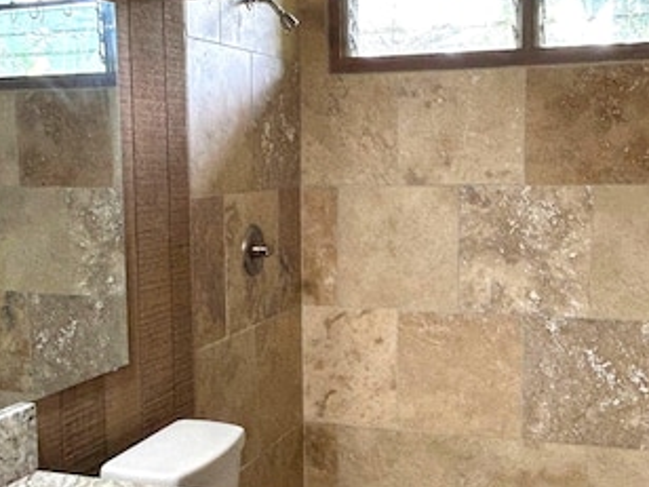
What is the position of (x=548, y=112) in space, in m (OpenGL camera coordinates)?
(0.76, 0.44, -3.24)

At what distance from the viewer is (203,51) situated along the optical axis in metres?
2.76

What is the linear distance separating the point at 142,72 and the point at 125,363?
29.5 inches

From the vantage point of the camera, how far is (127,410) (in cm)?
239

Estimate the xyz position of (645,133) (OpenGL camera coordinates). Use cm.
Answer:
(106, 36, -316)

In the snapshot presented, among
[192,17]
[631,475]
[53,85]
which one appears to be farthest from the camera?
[631,475]

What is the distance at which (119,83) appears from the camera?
233 centimetres

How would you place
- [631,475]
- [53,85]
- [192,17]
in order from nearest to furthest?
1. [53,85]
2. [192,17]
3. [631,475]

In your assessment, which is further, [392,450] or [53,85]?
[392,450]

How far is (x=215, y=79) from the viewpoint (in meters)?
2.84

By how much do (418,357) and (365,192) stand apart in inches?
25.1

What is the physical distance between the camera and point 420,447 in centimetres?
351

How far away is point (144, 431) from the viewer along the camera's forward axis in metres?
2.46

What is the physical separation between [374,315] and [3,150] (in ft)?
6.02

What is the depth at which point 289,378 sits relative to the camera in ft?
11.4

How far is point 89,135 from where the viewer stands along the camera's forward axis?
7.31 feet

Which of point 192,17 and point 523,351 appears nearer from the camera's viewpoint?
point 192,17

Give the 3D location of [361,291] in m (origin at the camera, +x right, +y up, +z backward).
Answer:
(0.14, -0.18, -3.52)

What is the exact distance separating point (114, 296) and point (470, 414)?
162 centimetres

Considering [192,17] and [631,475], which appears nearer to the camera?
[192,17]

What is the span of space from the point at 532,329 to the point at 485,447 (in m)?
0.47

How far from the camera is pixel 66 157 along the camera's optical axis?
7.10ft

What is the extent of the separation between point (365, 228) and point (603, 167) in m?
0.86
